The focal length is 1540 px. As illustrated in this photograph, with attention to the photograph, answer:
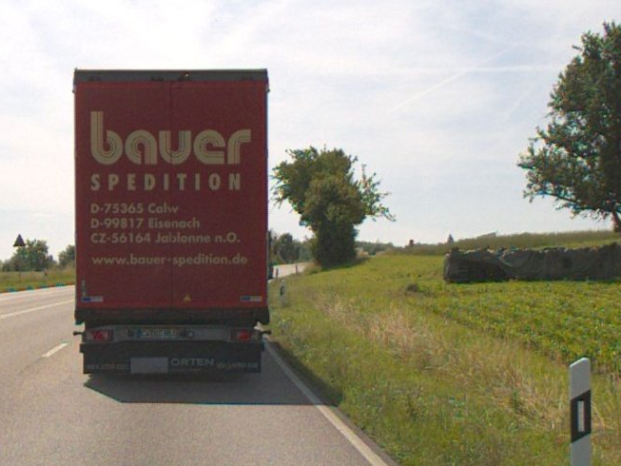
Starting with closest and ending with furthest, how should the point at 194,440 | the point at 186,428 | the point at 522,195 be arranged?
the point at 194,440 → the point at 186,428 → the point at 522,195

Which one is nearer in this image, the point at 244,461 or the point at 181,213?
the point at 244,461

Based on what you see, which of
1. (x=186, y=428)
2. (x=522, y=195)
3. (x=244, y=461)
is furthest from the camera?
(x=522, y=195)

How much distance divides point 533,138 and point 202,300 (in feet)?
189

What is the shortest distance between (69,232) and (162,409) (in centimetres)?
411

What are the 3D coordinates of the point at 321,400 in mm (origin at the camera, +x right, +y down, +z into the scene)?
(120, 1814, 17514)

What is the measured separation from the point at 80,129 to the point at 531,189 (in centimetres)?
5822

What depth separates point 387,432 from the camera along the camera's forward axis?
13.9 meters

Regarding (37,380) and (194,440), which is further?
(37,380)

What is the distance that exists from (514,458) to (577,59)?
2723 inches

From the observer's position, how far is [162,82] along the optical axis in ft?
64.5

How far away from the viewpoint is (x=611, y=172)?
72511 millimetres

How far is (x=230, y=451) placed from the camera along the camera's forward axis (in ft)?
41.4

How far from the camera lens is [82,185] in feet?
64.5

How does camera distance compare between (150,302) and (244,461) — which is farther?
(150,302)

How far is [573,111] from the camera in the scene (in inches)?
3075

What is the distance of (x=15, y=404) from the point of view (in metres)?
16.4

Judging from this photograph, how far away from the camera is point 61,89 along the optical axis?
63.5 ft

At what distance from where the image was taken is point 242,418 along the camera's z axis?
50.2ft

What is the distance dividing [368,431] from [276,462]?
98.4 inches

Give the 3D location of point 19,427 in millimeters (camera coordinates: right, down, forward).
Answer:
(-2738, 1751, 14291)

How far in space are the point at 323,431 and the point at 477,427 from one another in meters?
1.46

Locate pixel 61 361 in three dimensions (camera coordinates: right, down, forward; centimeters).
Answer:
(-388, 192, 2368)
